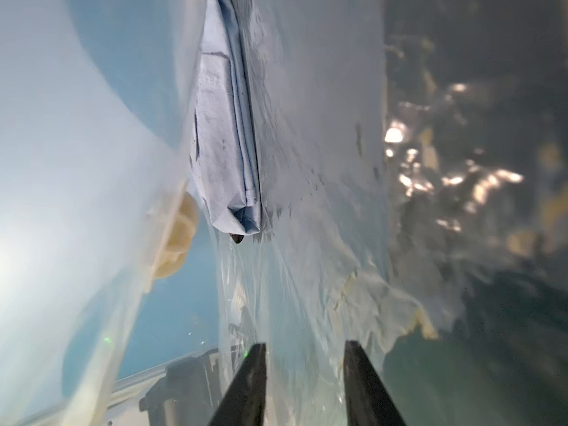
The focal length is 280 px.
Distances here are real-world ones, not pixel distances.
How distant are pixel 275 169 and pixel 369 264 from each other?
122mm

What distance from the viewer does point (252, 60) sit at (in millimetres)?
229

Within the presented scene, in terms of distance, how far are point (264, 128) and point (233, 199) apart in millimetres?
81

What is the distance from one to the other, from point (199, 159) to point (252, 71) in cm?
11.6

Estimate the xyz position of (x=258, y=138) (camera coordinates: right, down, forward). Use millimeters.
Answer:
(-22, -61, 245)

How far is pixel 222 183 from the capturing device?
289 mm

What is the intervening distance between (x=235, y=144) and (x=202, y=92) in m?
0.073

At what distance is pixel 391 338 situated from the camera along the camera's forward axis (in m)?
0.119

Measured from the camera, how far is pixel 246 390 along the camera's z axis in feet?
0.263

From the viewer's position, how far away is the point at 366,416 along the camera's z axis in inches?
2.57

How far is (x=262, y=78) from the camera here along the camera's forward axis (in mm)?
217

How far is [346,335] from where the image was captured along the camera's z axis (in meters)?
0.159

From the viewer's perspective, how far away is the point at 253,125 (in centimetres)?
24.8

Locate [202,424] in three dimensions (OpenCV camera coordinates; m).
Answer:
(-0.104, 0.254, 0.375)

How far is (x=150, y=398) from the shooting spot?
0.369 metres

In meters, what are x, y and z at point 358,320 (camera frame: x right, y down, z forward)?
(0.039, 0.051, 0.143)

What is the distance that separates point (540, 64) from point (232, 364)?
1.425 feet
